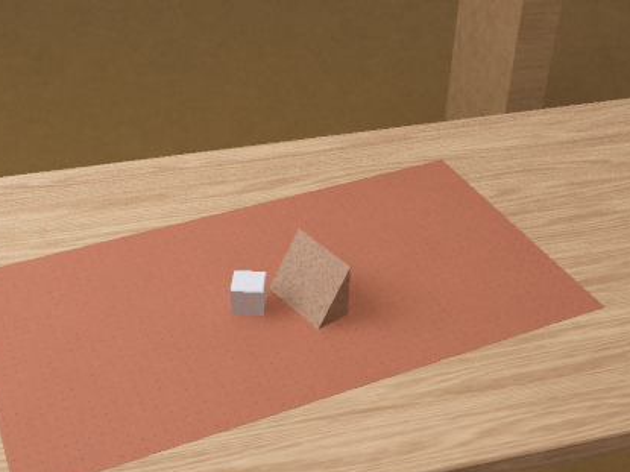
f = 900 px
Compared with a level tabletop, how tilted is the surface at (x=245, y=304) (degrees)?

90

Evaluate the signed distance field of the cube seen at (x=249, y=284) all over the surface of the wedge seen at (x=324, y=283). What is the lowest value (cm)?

0.9

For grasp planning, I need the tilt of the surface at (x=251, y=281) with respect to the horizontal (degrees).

0

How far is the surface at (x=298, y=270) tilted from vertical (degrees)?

33

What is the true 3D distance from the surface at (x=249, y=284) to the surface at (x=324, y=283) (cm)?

7.2

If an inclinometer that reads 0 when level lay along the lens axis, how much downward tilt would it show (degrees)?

36

